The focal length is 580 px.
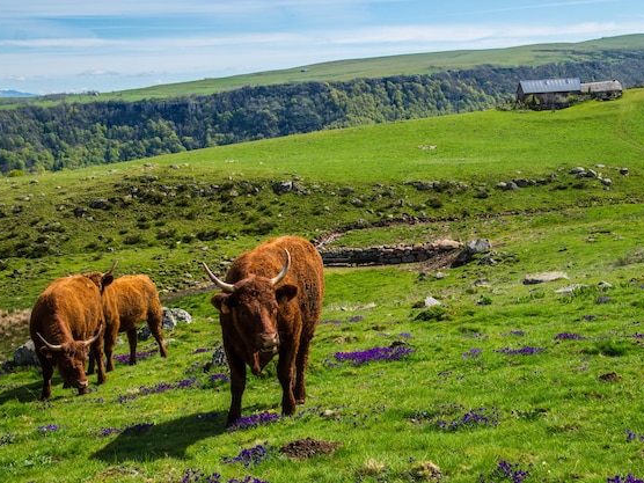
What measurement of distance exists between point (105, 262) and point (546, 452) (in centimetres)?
5432

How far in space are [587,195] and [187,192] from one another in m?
50.7

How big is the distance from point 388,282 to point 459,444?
35.7 meters

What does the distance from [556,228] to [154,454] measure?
1991 inches

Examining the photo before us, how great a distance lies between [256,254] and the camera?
1473 cm

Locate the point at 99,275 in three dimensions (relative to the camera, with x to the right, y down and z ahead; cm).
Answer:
(-952, 144, 2522)

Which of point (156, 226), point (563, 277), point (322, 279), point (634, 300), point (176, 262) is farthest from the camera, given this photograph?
point (156, 226)

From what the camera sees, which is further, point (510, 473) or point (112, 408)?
point (112, 408)

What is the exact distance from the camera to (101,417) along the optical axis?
684 inches

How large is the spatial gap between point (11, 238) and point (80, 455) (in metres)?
58.0

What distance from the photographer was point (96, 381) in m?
24.0

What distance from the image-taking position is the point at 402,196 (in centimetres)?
7446

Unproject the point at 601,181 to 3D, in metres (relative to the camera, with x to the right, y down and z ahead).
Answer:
(36.71, -7.90, 75.89)

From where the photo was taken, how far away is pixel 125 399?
19.9 metres

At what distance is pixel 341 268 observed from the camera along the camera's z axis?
181ft

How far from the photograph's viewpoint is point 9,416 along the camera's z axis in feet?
62.0

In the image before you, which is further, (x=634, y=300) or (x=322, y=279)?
(x=634, y=300)

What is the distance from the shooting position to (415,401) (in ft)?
49.3

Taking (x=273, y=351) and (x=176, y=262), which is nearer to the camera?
(x=273, y=351)

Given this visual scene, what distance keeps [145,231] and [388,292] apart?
35.2 meters

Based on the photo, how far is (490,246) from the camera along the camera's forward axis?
5007 cm

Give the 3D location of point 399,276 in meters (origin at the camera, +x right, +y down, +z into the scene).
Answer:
(6.45, 2.91, 48.80)

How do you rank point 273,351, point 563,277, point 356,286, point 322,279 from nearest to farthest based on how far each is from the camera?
1. point 273,351
2. point 322,279
3. point 563,277
4. point 356,286
